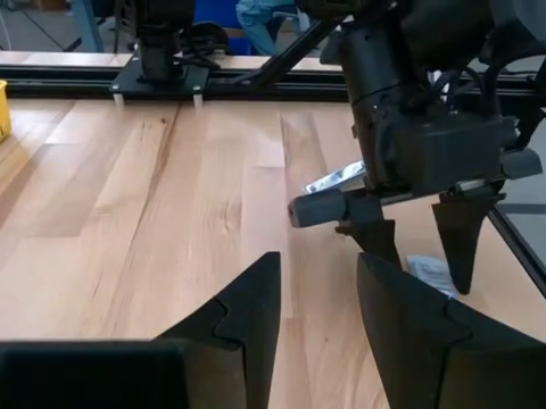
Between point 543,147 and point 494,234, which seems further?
point 543,147

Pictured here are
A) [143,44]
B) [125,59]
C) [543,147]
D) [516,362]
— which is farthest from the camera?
[543,147]

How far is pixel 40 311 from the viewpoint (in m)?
0.264

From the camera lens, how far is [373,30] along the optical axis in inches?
9.79

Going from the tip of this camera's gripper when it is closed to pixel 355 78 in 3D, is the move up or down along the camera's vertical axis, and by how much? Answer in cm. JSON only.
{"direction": "up", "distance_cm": 10.9}

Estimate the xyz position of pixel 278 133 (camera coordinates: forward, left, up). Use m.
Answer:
(0.466, -0.007, 0.090)

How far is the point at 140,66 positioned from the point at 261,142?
0.804 feet

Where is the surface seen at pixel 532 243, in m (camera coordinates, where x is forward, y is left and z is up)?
(1.469, -1.076, -0.162)

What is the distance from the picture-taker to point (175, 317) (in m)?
0.263

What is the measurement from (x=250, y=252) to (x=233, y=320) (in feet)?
0.805

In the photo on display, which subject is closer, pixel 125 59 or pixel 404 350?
pixel 404 350

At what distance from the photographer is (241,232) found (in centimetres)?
33.0

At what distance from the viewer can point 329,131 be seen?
47.3cm

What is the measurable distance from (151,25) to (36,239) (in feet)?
0.987

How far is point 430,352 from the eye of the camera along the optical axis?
0.202 feet

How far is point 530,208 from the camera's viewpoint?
164.9cm

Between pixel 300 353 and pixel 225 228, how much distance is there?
13.3cm

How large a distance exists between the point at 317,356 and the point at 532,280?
197mm

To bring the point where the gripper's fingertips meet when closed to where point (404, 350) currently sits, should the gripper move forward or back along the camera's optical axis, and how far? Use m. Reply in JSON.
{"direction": "back", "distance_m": 0.036}

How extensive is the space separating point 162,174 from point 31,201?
12.2 centimetres

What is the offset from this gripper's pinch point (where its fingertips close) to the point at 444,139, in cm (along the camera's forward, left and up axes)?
(8.6, -7.8, 5.5)

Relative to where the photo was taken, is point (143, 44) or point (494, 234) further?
point (143, 44)

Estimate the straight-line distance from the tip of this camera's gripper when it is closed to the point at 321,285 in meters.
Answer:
0.185

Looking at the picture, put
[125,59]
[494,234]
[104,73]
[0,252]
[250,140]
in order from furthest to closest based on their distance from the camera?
[125,59] > [104,73] > [250,140] > [494,234] > [0,252]

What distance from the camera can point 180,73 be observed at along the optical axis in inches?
20.78

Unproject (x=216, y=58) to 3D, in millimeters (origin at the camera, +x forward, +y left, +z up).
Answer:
(634, 96, 250)

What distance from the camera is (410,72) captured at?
245 mm
